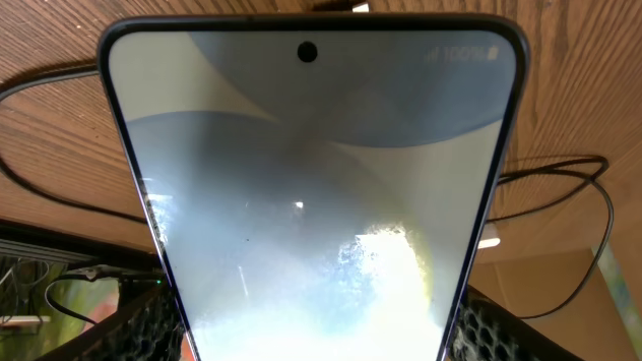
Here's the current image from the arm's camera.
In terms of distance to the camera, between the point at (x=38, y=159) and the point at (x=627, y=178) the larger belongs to the point at (x=627, y=178).
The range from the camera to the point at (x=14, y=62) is 6.2 inches.
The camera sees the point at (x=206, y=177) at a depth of 2.7 inches.
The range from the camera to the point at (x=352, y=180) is 2.7 inches.
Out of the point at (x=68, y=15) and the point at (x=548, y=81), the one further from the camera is the point at (x=548, y=81).
